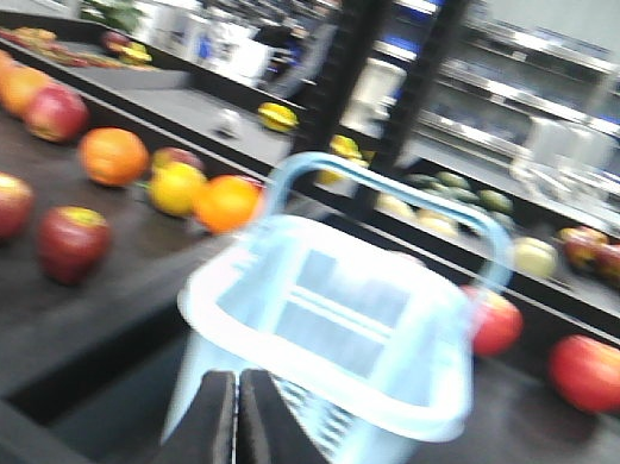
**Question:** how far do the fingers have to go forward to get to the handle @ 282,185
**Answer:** Around 39.5 cm.

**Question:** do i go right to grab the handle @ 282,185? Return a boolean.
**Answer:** True

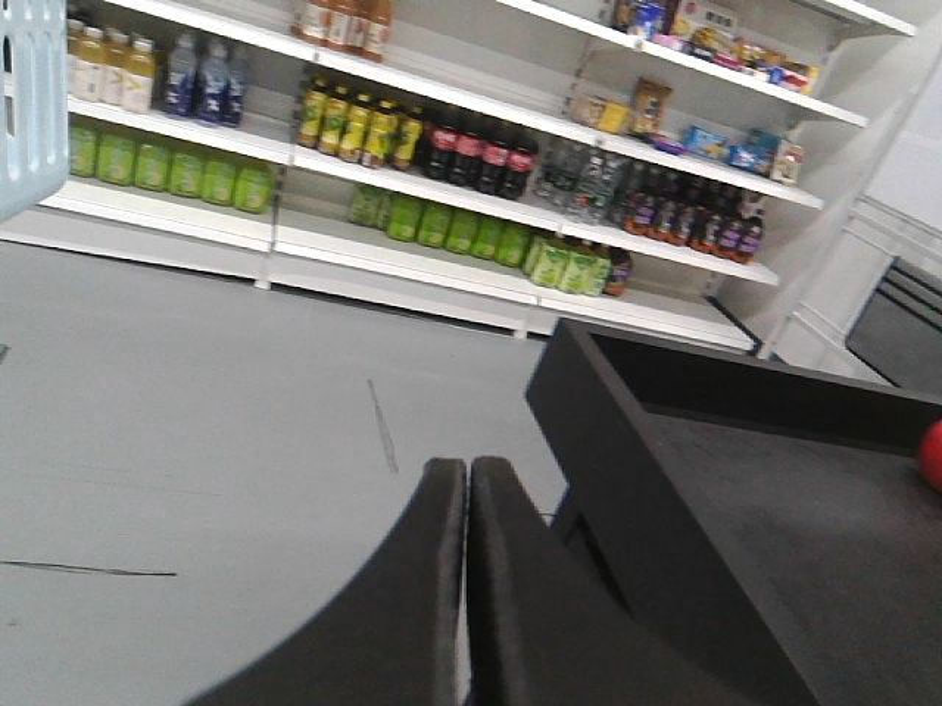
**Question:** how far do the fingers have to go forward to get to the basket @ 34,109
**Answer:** Around 29.4 cm.

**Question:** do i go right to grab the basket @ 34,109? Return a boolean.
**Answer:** False

